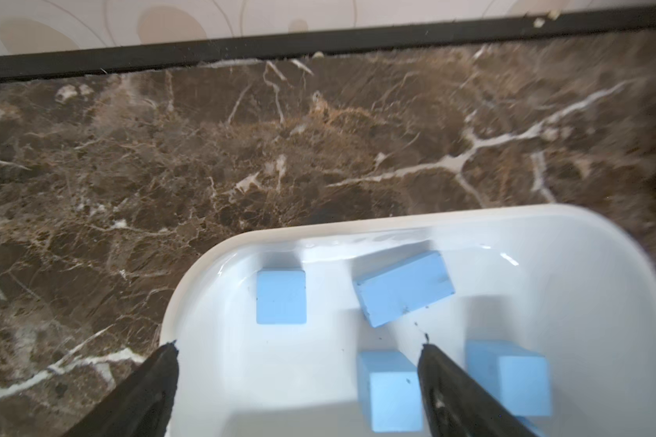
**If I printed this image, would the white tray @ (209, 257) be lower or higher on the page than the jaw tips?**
Higher

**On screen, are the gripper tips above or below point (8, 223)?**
Below

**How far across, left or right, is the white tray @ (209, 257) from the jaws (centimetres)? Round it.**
Left: 4 centimetres

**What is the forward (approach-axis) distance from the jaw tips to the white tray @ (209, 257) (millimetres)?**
Approximately 42 millimetres

